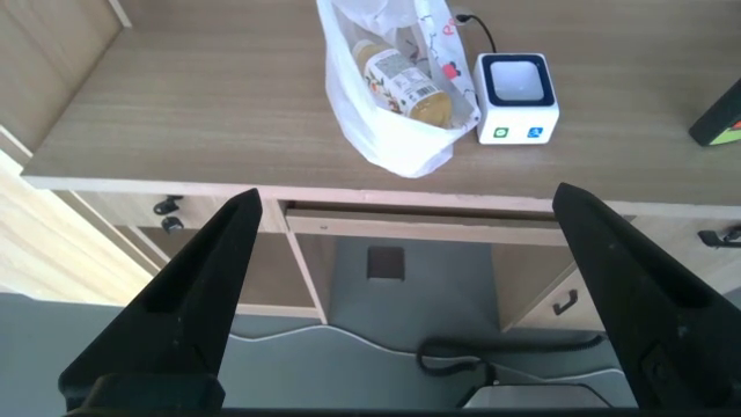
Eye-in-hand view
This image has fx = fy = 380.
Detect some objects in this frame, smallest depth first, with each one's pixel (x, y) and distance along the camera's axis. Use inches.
- bottle with gold cap: [406, 90], 19.1 in
- white plastic bag: [425, 31], 21.0 in

